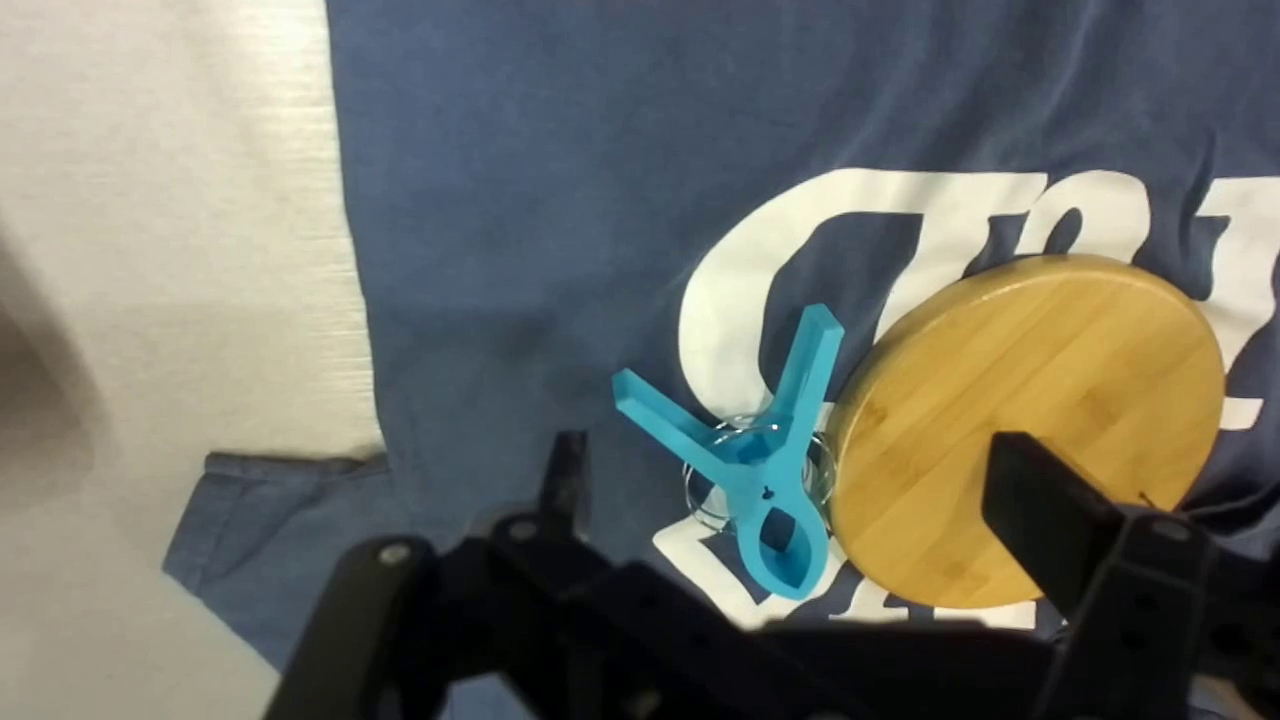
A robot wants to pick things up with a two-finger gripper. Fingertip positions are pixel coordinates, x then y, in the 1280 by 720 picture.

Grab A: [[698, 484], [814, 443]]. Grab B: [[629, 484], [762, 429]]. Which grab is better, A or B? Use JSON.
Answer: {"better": "A", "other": "finger_hits_object"}

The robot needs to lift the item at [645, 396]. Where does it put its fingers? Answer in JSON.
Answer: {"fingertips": [[689, 489], [825, 442]]}

